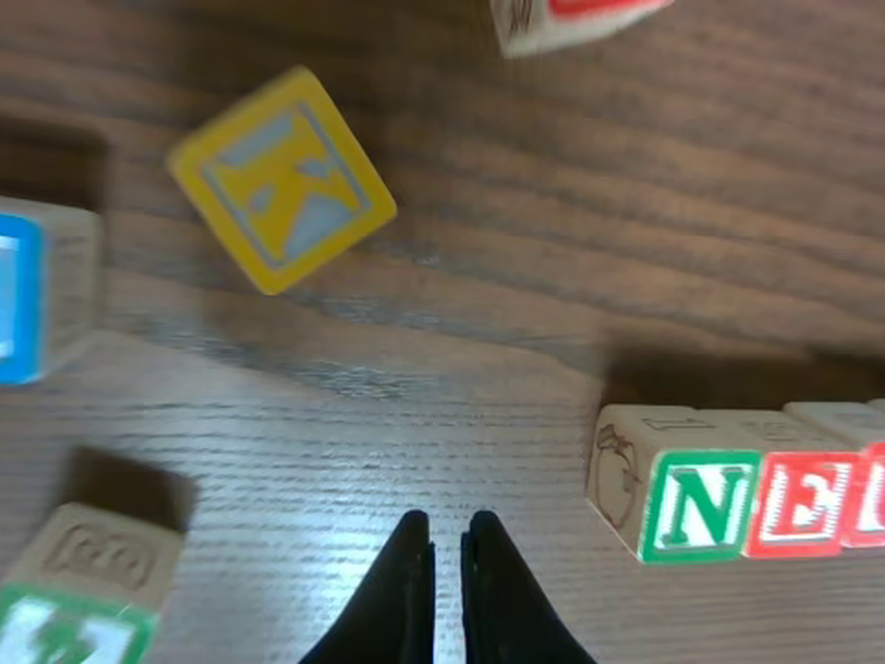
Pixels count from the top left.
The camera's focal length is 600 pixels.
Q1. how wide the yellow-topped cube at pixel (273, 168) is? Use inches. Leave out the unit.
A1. 1.2

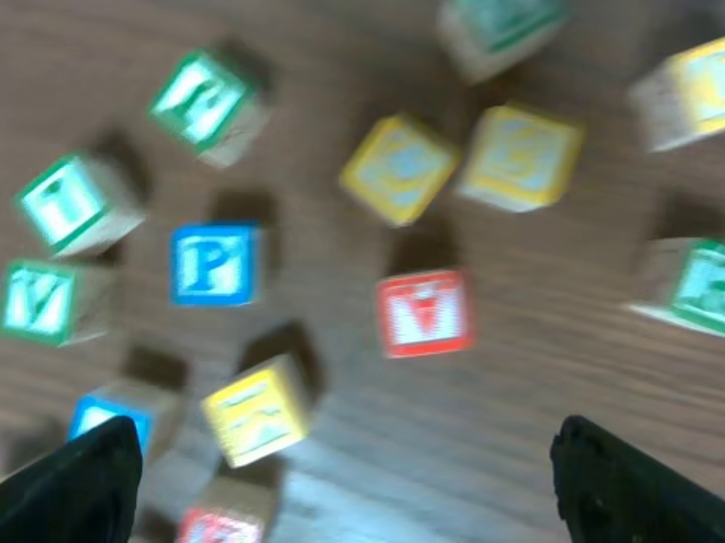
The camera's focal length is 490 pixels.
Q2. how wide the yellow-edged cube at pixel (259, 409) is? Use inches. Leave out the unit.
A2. 1.6

